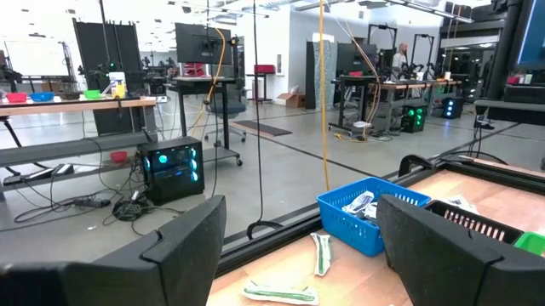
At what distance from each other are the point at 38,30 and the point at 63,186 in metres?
2.39

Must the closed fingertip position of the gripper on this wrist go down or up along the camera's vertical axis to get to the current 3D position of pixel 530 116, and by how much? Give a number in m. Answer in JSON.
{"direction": "up", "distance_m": 0.140}

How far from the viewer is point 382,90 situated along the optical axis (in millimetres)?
3892

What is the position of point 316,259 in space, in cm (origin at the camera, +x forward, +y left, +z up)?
(36.4, -5.5, -13.8)

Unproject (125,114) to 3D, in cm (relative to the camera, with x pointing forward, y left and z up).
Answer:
(243.8, 132.7, 37.1)

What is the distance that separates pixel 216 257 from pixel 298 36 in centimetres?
590.8

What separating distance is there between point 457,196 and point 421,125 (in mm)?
3998

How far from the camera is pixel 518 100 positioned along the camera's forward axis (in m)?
0.85

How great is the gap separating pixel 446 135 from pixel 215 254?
15.425 feet

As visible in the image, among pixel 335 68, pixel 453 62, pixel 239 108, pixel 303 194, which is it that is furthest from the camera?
pixel 453 62

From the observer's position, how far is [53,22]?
3.49 m

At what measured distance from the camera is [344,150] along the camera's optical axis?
131.57 inches

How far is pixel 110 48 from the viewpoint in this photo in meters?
2.47

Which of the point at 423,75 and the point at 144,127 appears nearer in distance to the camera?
the point at 144,127

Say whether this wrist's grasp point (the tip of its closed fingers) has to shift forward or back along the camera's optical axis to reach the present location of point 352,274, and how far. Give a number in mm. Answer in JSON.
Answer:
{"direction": "forward", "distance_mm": 230}

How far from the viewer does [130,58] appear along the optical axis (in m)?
2.54

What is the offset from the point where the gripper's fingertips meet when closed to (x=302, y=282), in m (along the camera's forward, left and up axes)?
(0.216, -0.023, -0.131)

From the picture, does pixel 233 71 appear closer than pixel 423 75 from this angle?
Yes

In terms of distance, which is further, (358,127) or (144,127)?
(358,127)

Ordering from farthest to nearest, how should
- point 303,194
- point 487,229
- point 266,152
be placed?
point 266,152 > point 303,194 > point 487,229

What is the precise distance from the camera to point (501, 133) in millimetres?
4023

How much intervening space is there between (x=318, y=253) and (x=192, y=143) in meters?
2.01

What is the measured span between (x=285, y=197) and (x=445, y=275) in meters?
2.23

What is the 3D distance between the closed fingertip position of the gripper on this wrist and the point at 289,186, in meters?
2.40

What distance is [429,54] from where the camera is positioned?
15.625ft

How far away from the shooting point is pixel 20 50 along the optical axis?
9.503 feet

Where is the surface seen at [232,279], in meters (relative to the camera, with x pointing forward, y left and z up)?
(0.328, 0.050, -0.148)
